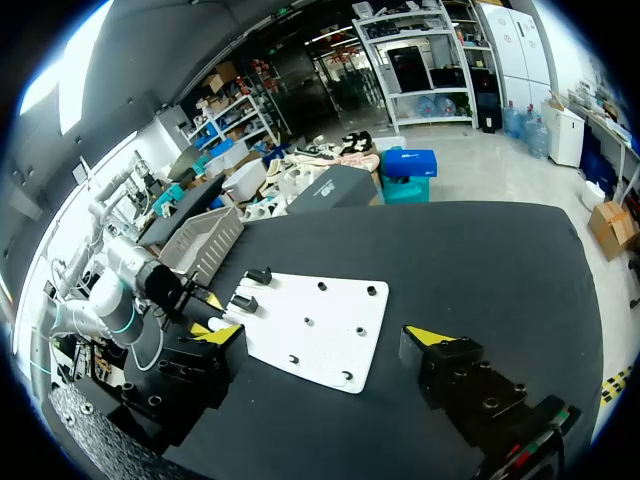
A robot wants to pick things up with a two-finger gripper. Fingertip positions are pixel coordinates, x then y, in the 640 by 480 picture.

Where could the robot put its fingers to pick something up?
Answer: [[245, 318], [257, 297]]

